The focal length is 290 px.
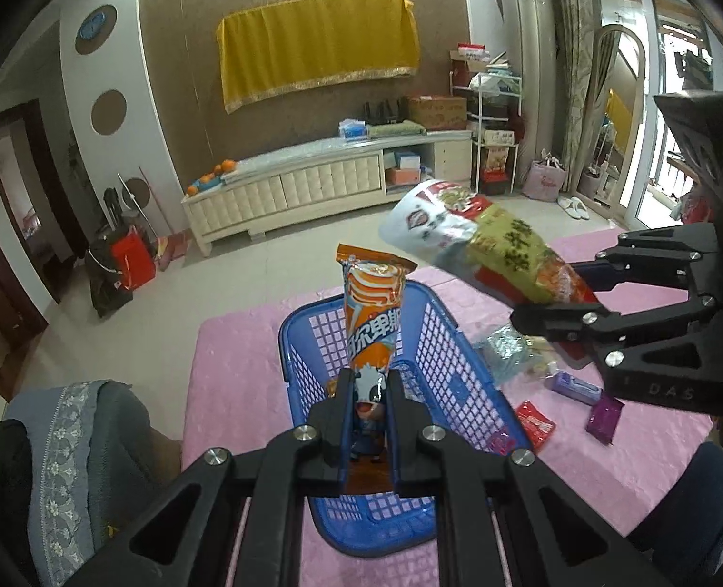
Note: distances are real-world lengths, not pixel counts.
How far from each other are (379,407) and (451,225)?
0.09 meters

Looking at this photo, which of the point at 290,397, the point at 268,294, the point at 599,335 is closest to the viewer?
the point at 599,335

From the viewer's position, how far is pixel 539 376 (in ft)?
1.13

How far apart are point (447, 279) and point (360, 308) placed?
42.8cm

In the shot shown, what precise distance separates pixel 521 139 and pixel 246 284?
1.77 m

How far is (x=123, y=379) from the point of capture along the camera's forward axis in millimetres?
929

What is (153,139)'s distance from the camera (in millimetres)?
1227

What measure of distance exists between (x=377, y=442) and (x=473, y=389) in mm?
188

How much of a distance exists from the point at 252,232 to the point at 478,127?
142.5 cm

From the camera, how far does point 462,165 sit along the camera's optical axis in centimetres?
156.8

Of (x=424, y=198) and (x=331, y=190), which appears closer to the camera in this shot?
(x=424, y=198)

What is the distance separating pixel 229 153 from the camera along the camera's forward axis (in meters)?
1.50

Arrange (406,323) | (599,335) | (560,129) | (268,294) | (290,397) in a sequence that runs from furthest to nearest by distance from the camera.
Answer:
(560,129)
(268,294)
(406,323)
(290,397)
(599,335)

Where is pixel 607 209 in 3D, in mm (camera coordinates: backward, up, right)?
(-1413, 600, 1692)

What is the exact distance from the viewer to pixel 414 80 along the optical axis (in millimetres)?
1441

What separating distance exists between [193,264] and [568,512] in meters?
1.77

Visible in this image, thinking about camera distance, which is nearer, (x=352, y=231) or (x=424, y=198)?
(x=424, y=198)

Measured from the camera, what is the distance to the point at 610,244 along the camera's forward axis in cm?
53.9

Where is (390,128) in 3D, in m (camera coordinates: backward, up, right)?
(-1.386, 0.888, 0.152)

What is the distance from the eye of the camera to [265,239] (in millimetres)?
1537

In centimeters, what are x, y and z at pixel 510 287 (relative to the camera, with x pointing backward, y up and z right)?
(-12.4, 0.3, 6.9)

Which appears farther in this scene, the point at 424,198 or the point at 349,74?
the point at 349,74

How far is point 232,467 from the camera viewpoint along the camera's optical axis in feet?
0.21
